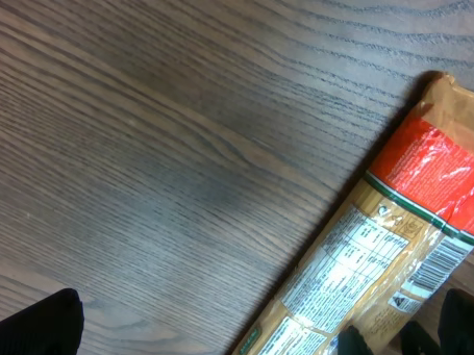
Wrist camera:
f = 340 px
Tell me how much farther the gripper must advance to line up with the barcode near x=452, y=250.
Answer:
About 9.3 centimeters.
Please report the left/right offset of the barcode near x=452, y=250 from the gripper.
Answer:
Right: 11.8 centimeters.
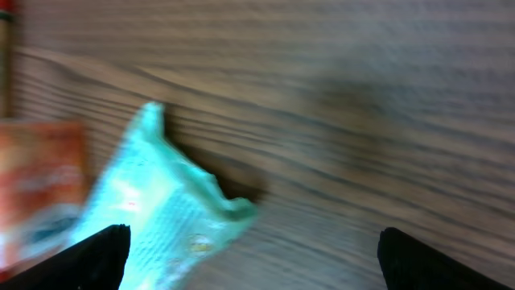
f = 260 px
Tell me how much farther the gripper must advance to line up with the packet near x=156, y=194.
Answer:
About 2.9 centimeters.
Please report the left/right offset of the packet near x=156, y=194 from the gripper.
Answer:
Left: 4.6 centimeters.
